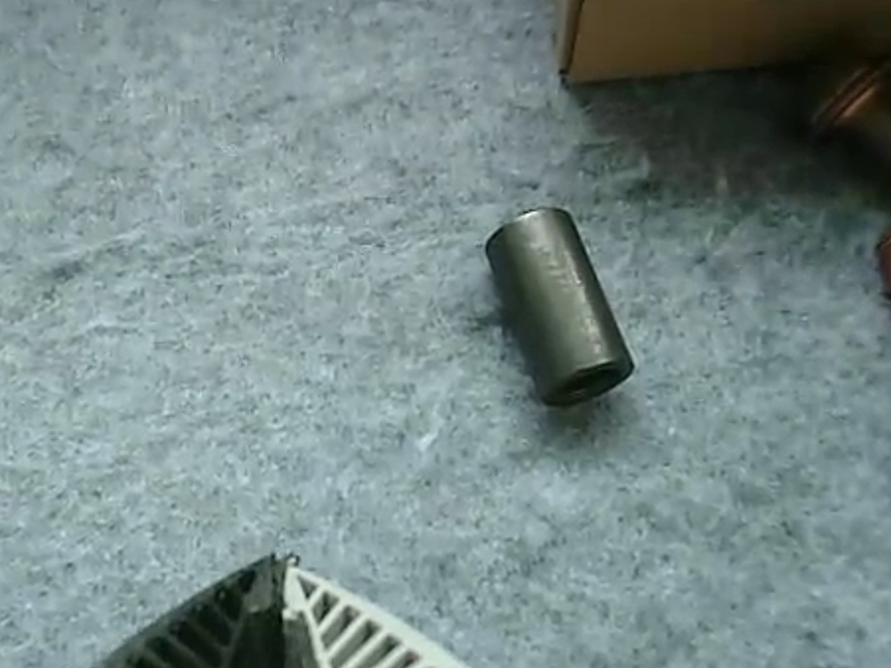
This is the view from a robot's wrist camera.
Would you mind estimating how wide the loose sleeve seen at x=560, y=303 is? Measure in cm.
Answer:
1.8 cm
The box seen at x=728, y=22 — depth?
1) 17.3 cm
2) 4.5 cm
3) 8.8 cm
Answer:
1)
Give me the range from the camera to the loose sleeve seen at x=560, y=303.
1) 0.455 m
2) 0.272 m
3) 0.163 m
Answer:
3)
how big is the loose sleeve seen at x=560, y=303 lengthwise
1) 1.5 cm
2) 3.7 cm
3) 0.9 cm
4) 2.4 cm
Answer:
2)
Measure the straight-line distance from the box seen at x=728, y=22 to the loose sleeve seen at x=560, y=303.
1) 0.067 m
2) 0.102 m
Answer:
1)
